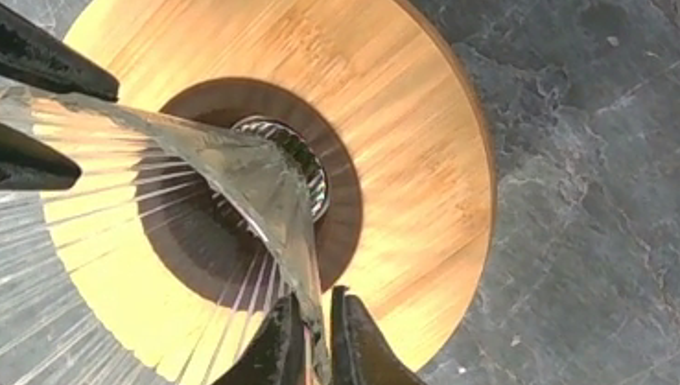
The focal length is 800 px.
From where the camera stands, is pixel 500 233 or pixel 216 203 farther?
pixel 500 233

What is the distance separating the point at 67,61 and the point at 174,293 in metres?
0.085

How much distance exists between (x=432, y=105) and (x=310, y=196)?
0.035 meters

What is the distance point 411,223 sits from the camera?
0.182 metres

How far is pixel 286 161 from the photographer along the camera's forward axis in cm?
18.0

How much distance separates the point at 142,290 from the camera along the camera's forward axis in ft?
0.641

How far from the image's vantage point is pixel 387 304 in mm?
189

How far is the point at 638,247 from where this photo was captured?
0.867 ft

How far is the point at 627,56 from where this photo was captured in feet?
0.817

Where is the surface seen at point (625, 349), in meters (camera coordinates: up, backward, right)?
(-0.054, -0.275, 0.099)

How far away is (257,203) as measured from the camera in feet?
0.468

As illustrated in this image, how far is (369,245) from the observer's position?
185 millimetres

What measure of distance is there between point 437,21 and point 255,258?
0.112 metres

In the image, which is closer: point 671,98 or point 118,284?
point 118,284

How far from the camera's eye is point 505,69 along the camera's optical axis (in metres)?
0.261

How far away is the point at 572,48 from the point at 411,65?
0.336 ft

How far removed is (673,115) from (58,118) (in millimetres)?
182

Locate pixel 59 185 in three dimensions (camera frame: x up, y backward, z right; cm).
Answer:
(0.1, -13.9, -4.9)

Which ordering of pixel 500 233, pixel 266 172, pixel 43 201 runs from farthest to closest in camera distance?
pixel 500 233
pixel 43 201
pixel 266 172

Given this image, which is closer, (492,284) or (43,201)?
(43,201)

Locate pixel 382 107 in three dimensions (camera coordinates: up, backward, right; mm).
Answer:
(19, -177, 9)

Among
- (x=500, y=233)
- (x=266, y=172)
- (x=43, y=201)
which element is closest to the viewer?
(x=266, y=172)

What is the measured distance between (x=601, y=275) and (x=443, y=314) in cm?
10.7
